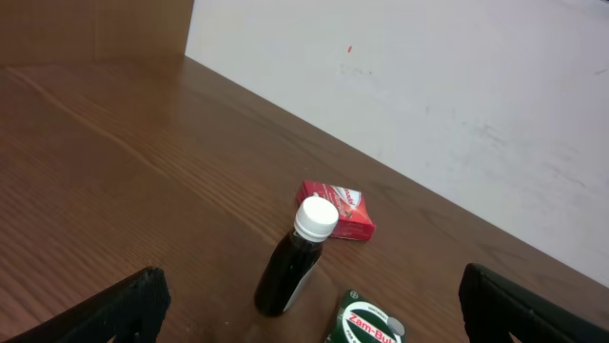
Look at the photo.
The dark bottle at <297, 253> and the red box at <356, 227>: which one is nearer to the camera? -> The dark bottle.
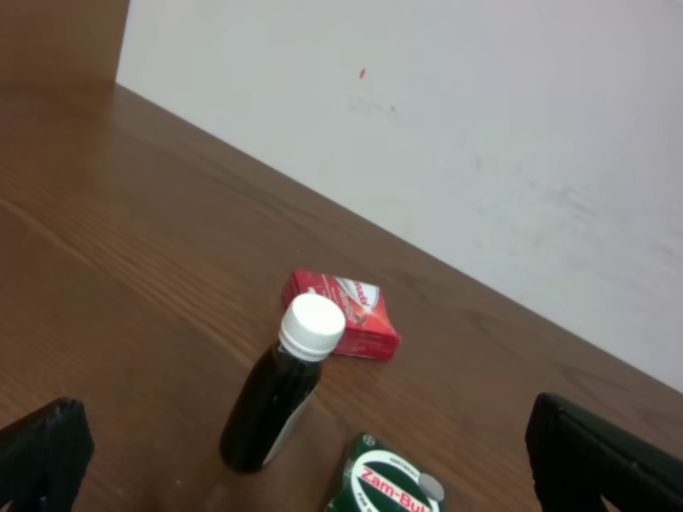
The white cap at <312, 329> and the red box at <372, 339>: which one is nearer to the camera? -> The white cap.
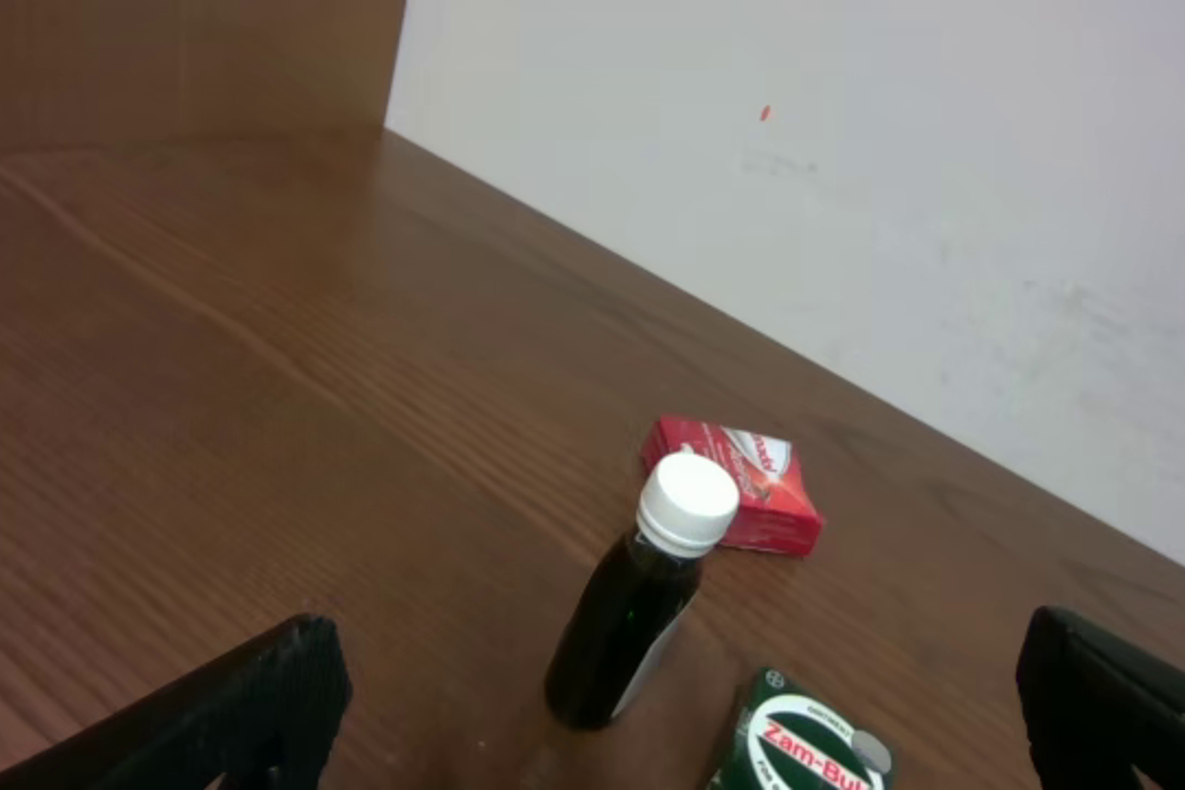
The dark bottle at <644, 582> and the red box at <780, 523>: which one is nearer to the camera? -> The dark bottle.
